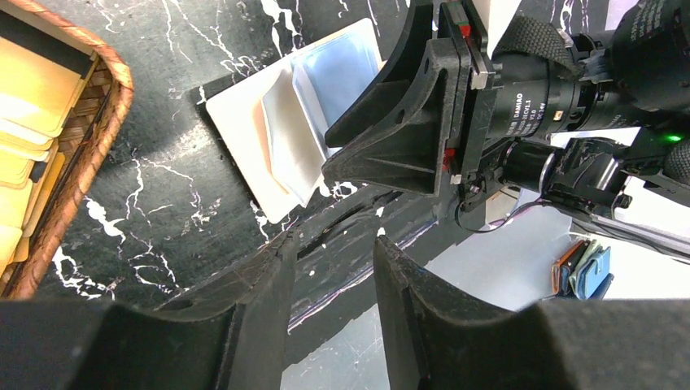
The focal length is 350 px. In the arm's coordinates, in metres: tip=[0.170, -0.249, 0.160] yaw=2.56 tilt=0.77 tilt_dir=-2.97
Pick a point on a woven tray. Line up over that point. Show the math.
Woven tray: pixel (98, 146)
Where the gripper would land: (221, 161)
Offset right in the picture ≈ -0.074 m
Offset up in the picture ≈ 0.038 m
Picture right, in the arm's axes = (cos(yaw), sin(yaw)) = (cos(2.56), sin(2.56)) = (-0.836, 0.549)
Picture up, in the arm's axes = (-sin(yaw), cos(yaw)) = (-0.549, -0.836)
Move = offset right × picture right + offset up × picture up = -0.074 × (-0.836, 0.549) + 0.038 × (-0.549, -0.836) = (0.041, -0.072) m
New position = tip + move = (0.170, -0.249) + (0.041, -0.072) = (0.211, -0.321) m
Distance to move = √(0.041² + (-0.072)²) = 0.083 m
Lined up before the move (within 0.02 m)? 0.083 ≥ 0.02, so no
